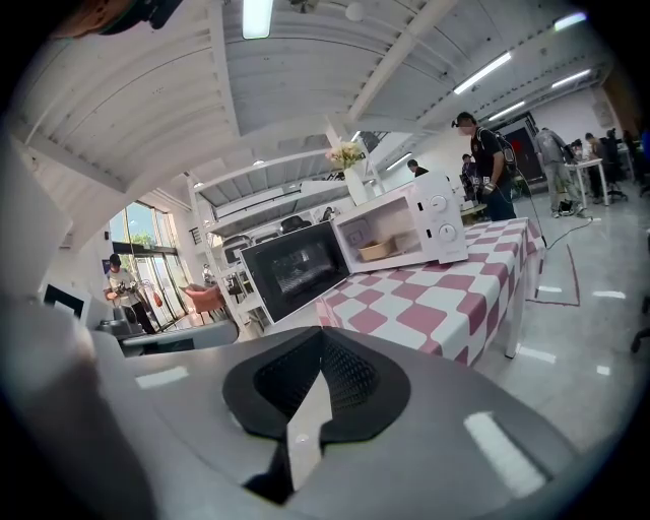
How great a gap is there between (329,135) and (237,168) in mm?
2470

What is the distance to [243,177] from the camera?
1.357 m

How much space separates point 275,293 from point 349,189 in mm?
576

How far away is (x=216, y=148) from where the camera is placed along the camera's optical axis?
1.574 meters

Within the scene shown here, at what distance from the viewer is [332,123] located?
6.551ft

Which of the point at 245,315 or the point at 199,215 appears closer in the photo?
the point at 199,215

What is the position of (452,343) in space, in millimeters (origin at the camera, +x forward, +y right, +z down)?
(174, 196, 135)

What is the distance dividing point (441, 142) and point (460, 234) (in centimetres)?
478.7

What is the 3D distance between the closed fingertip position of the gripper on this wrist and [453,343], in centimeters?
23.2

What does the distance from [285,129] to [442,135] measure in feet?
13.050

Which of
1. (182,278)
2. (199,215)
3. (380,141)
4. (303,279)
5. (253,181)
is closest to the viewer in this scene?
(303,279)

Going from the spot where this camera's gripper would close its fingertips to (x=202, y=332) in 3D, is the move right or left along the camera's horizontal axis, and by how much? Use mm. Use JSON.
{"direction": "left", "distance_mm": 94}

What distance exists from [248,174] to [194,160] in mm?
1116

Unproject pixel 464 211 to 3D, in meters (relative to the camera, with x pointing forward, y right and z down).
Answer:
(1.223, 1.449, -0.451)

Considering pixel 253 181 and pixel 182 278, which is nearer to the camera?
pixel 253 181

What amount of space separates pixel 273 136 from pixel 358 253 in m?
2.288

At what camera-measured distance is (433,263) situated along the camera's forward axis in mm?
414

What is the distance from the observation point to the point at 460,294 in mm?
235

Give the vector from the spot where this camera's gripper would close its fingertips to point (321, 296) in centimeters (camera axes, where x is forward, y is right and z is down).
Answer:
(42.4, -0.2, 9.0)

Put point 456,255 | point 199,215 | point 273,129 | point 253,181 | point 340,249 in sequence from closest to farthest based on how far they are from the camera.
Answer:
point 456,255, point 340,249, point 199,215, point 253,181, point 273,129

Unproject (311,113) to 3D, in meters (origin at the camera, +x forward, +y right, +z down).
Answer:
(1.891, -0.198, -2.231)

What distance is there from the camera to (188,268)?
5.008m

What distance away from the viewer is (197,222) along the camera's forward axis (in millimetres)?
1132

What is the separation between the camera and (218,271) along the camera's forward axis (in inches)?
46.67

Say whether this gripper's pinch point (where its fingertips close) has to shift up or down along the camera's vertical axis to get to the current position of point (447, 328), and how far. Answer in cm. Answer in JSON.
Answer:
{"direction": "down", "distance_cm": 5.8}

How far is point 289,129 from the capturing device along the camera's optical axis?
1.909 metres

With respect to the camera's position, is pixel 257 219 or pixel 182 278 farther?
pixel 182 278
